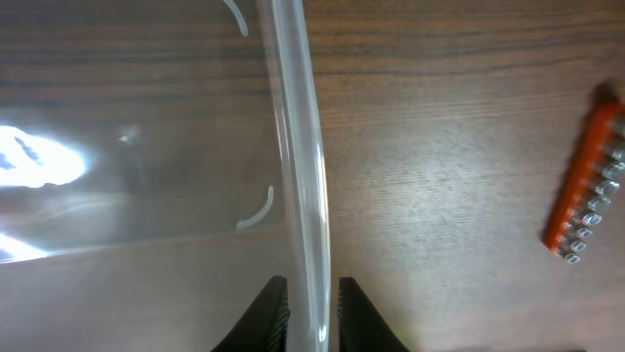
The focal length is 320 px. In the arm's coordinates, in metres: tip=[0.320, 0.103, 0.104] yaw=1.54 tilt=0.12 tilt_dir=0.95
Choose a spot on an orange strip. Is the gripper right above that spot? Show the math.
Orange strip: pixel (600, 135)
Where the gripper would land: (292, 143)
Offset right in the image: about 0.195 m
Offset up in the image: about 0.004 m
Image right, in the arm's axes = (cos(yaw), sin(yaw)) = (cos(1.54), sin(1.54)) = (0.031, 1.000)
Image up, in the arm's axes = (-sin(yaw), cos(yaw)) = (-1.000, 0.031)
Move = offset right * image right + offset up * image up = 0.195 * (0.031, 1.000) + 0.004 * (-1.000, 0.031) = (0.002, 0.195) m
New position = tip + move = (0.320, 0.103) + (0.002, 0.195) = (0.322, 0.298) m
Distance to move = sqrt(0.002^2 + 0.195^2) = 0.195 m
Lined up (within 0.02 m)? 0.195 >= 0.02, so no
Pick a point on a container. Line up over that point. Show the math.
Container: pixel (163, 208)
Where the gripper would land: (292, 143)
Offset right in the image: about -0.087 m
Offset up in the image: about -0.044 m
Image right, in the arm's axes = (cos(yaw), sin(yaw)) = (cos(1.54), sin(1.54)) = (0.031, 1.000)
Image up, in the arm's axes = (-sin(yaw), cos(yaw)) = (-1.000, 0.031)
Move = offset right * image right + offset up * image up = -0.087 * (0.031, 1.000) + (-0.044) * (-1.000, 0.031) = (0.041, -0.088) m
New position = tip + move = (0.320, 0.103) + (0.041, -0.088) = (0.361, 0.015) m
Distance to move = sqrt(0.041^2 + (-0.088)^2) = 0.097 m
Lined up before the move (within 0.02 m)? 0.097 >= 0.02, so no
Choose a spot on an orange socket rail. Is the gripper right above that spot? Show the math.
Orange socket rail: pixel (567, 226)
Where the gripper would land: (292, 143)
Offset right in the image: about 0.202 m
Offset up in the image: about -0.067 m
Image right, in the arm's axes = (cos(yaw), sin(yaw)) = (cos(1.54), sin(1.54)) = (0.031, 1.000)
Image up, in the arm's axes = (-sin(yaw), cos(yaw)) = (-1.000, 0.031)
Move = offset right * image right + offset up * image up = 0.202 * (0.031, 1.000) + (-0.067) * (-1.000, 0.031) = (0.073, 0.200) m
New position = tip + move = (0.320, 0.103) + (0.073, 0.200) = (0.393, 0.303) m
Distance to move = sqrt(0.073^2 + 0.200^2) = 0.213 m
Lined up (within 0.02 m)? 0.213 >= 0.02, so no
